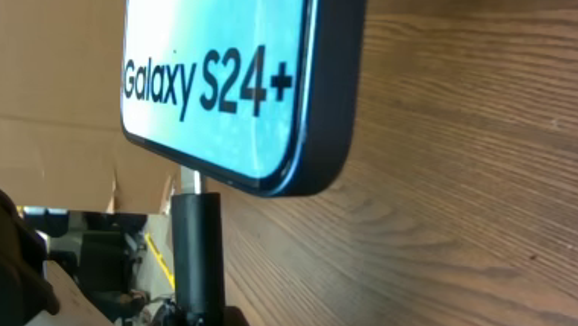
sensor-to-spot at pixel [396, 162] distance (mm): 438
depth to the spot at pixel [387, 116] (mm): 451
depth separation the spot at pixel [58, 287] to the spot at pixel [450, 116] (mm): 137
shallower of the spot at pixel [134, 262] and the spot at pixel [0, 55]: spot at pixel [0, 55]
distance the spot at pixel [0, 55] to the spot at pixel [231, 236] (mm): 445
